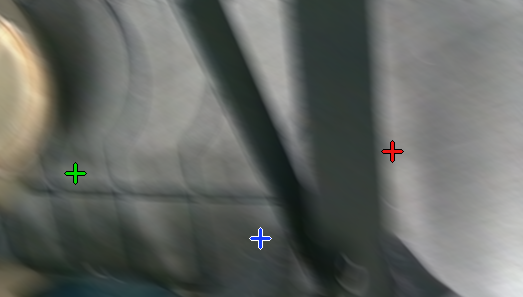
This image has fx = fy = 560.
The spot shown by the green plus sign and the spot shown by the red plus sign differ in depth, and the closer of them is the spot shown by the red plus sign.
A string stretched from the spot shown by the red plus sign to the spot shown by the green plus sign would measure 15 centimetres.
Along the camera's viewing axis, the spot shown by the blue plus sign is 22 centimetres out.
